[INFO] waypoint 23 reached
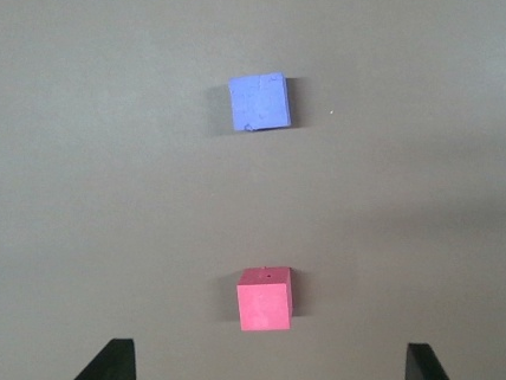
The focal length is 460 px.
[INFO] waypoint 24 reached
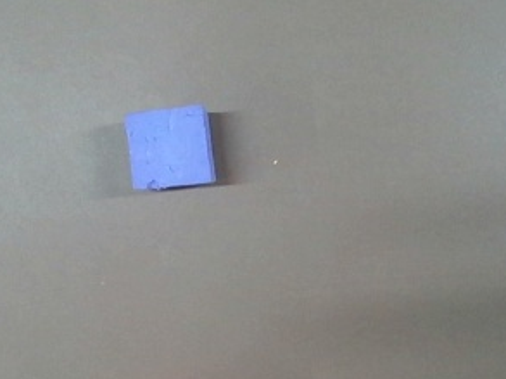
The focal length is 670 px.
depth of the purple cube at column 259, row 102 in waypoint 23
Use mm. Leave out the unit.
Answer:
516
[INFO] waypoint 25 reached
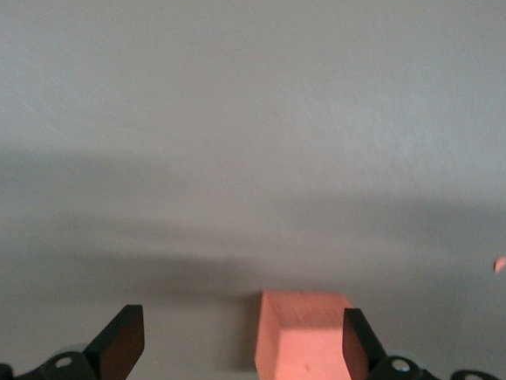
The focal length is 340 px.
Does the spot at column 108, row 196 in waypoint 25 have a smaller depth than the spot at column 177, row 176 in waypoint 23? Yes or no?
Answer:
Yes
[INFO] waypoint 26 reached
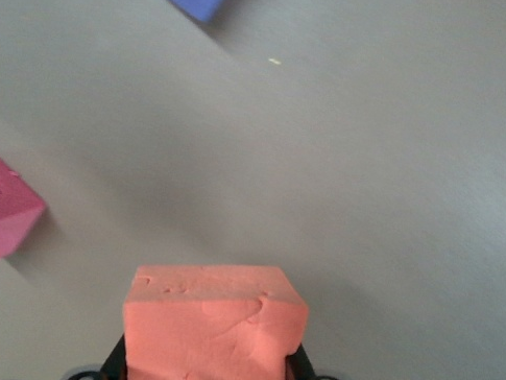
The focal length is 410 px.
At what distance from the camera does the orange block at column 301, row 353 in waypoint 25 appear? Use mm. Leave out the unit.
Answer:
197
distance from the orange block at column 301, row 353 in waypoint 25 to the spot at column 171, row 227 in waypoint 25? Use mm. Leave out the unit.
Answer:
118
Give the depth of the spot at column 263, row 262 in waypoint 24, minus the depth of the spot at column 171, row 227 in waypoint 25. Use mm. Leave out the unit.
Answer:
344
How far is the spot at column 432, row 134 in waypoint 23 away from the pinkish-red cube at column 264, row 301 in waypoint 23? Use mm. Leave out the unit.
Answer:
290
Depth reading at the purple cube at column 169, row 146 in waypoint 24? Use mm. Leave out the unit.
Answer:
522
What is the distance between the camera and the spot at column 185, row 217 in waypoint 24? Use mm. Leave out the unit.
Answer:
580
